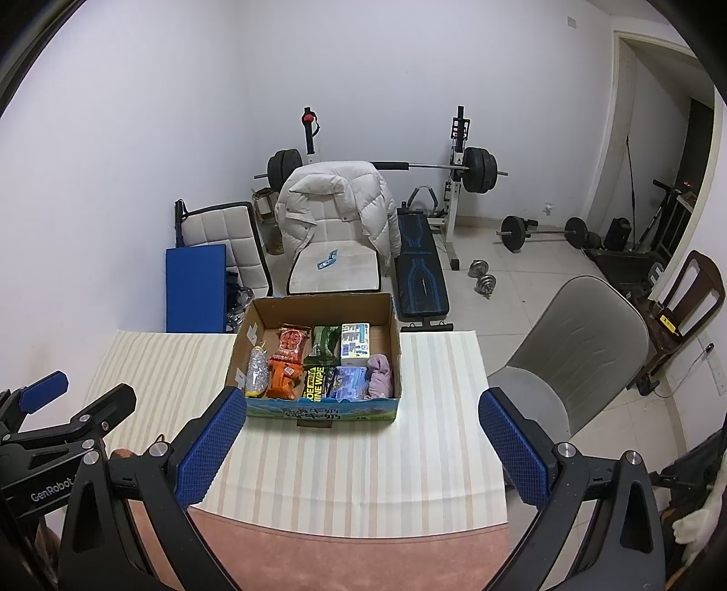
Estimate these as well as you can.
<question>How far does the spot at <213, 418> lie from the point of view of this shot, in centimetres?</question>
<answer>Roughly 8.3 cm</answer>
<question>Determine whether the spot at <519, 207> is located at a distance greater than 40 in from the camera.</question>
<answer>Yes</answer>
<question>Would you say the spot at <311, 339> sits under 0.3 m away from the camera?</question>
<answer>No</answer>
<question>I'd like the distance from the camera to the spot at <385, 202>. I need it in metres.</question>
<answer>Roughly 1.229 m</answer>
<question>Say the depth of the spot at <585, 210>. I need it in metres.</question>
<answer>Roughly 1.845 m</answer>
